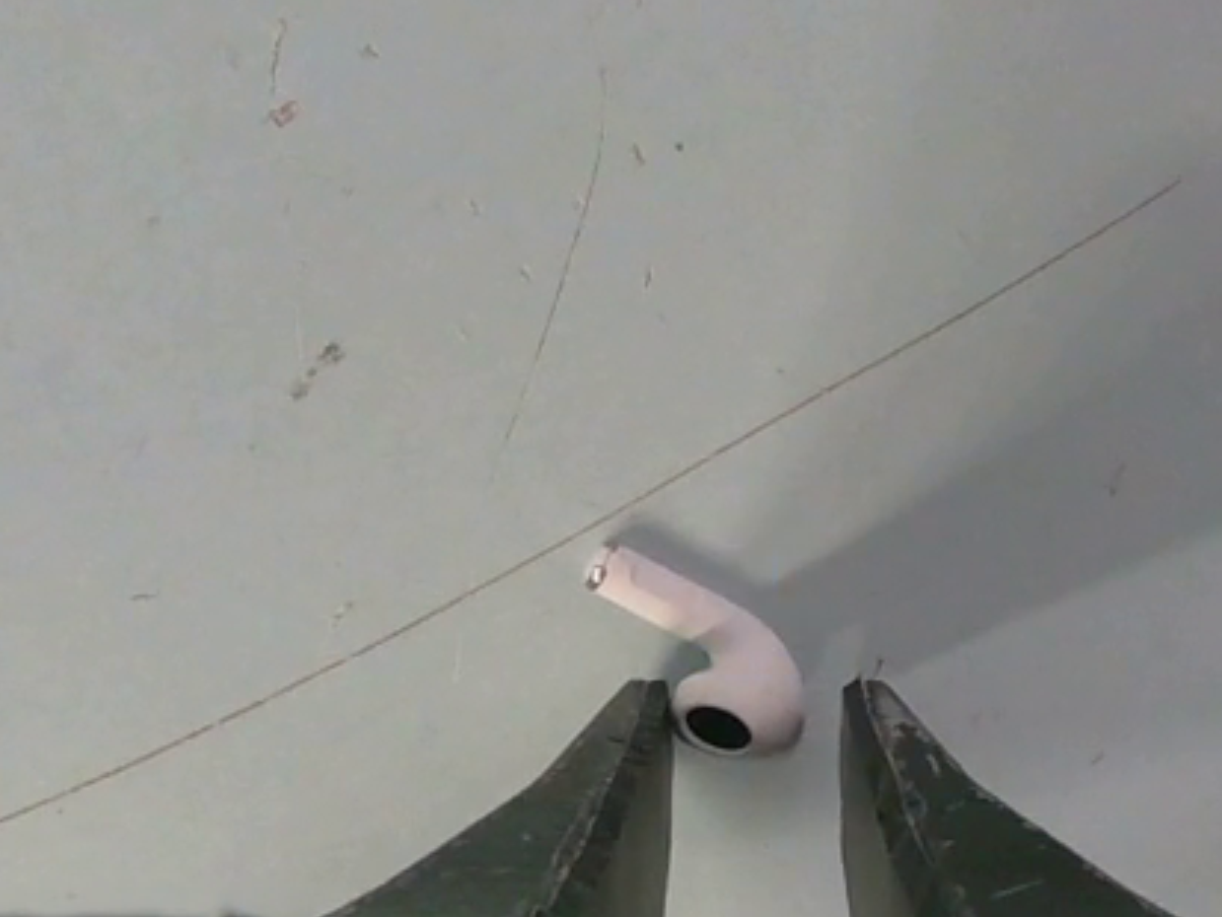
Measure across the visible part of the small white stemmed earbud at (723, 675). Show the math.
Real size ≈ 2.7 cm
Edges: (650, 560), (772, 752)
Apparent size = √((772 - 650)² + (752 - 560)²) = 227 px
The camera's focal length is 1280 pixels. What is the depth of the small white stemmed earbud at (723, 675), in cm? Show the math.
Depth = focal length × real size / apparent size = 1280 × 2.7 / 227 = 15.2 cm
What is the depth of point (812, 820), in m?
0.159
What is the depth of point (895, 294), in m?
0.148
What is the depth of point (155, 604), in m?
0.139
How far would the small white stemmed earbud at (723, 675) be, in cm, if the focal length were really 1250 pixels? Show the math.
Depth = focal length × real size / apparent size = 1250 × 2.7 / 227 = 14.9 cm
